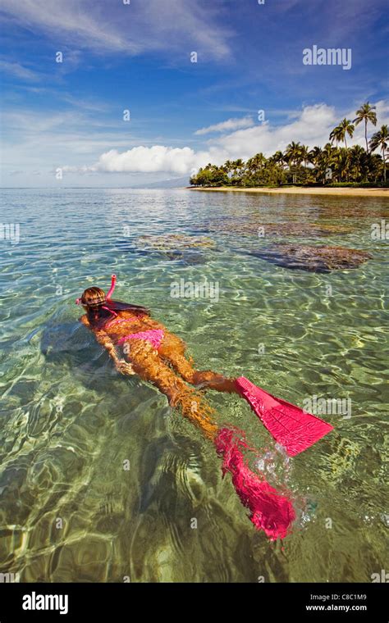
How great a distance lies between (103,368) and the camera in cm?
585

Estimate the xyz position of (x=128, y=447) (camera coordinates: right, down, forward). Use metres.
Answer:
(-0.94, 1.94, 4.17)

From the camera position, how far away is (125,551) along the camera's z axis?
302cm

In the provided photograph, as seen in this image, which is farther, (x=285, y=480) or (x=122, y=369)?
(x=122, y=369)

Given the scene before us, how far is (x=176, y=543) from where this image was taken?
305cm

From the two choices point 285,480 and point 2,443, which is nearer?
point 285,480

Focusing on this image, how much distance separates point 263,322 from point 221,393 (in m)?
3.24

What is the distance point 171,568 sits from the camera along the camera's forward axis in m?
2.88

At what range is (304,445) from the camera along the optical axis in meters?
3.77

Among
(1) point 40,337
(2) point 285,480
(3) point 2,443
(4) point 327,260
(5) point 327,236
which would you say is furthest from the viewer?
(5) point 327,236

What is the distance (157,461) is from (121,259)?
11679 millimetres

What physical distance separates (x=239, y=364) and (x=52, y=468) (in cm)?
362

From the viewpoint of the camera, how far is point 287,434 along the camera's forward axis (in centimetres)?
389

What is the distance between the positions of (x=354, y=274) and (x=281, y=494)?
33.1 ft

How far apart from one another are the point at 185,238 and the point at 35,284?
10838mm

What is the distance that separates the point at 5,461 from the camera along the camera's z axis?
13.2 feet

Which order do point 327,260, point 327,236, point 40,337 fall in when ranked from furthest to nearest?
point 327,236, point 327,260, point 40,337

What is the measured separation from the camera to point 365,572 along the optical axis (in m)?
2.73

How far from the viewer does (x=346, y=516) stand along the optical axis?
3.13 meters

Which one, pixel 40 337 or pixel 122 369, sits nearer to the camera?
pixel 122 369

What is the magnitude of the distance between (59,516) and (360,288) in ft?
32.4

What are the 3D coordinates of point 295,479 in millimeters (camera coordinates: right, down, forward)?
(1205, 2006, 3498)

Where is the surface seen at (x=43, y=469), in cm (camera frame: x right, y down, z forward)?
(-200, 210, 390)
